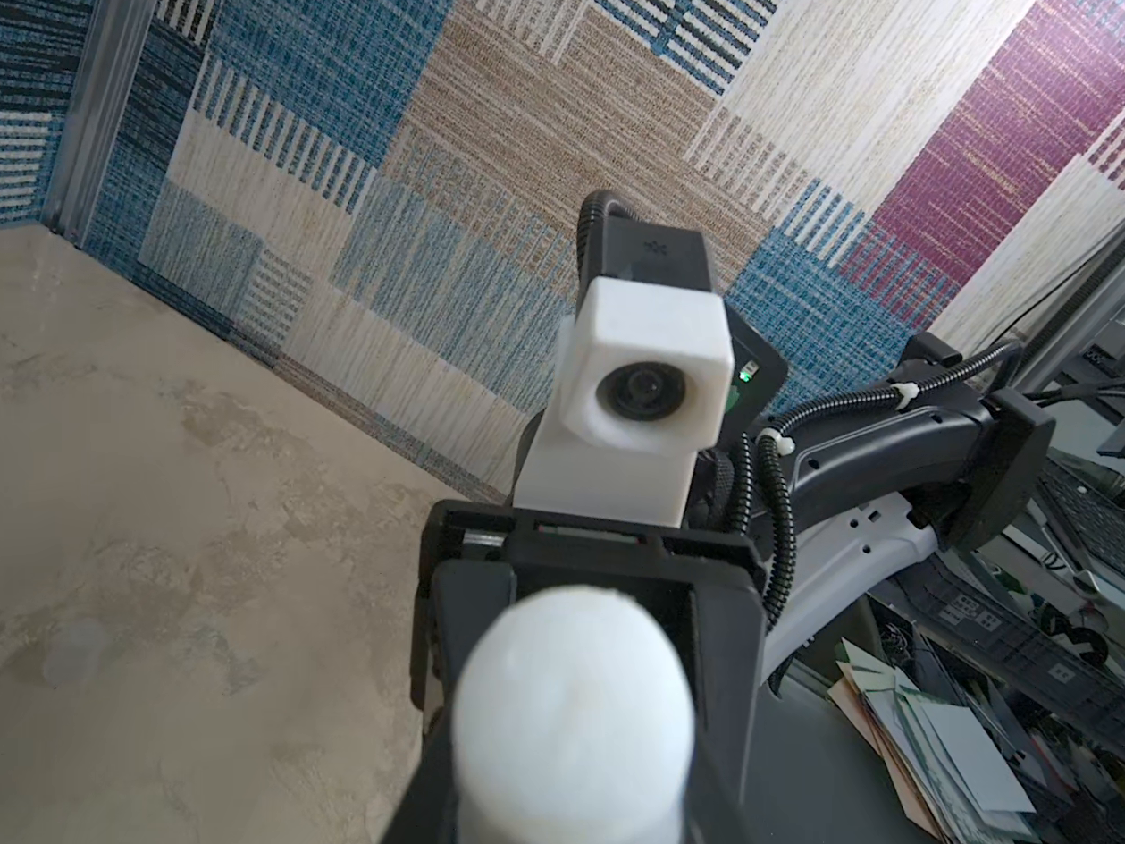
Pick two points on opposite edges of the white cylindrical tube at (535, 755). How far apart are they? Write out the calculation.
Physical span ~ 2.4 cm
Edges: (451, 755), (692, 755)
Apparent span = 692 - 451 = 241 px
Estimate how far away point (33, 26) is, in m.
0.581
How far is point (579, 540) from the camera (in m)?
0.176
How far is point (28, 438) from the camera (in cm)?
46.2
